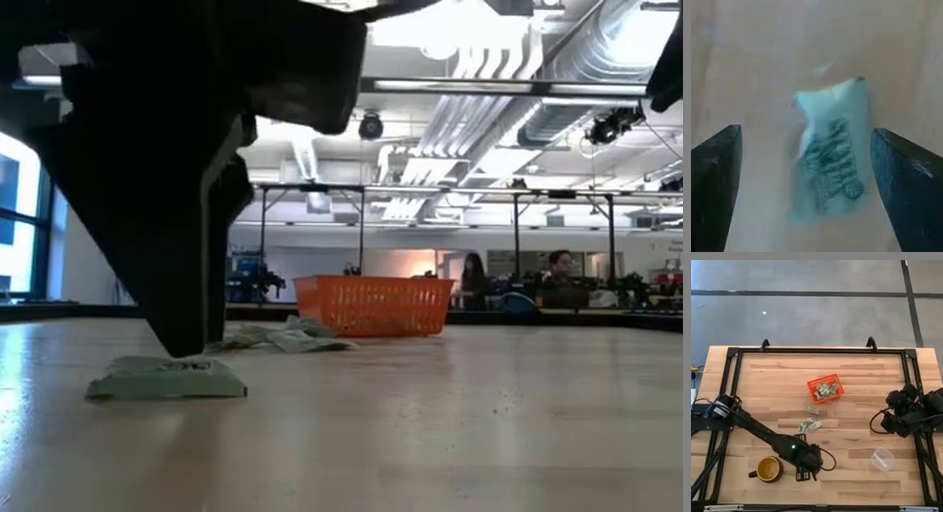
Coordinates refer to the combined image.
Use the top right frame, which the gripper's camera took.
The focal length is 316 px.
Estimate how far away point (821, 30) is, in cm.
11.7
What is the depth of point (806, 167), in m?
0.123
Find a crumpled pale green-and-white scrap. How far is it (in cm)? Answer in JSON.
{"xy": [831, 161], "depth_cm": 12.2}
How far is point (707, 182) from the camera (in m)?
0.071
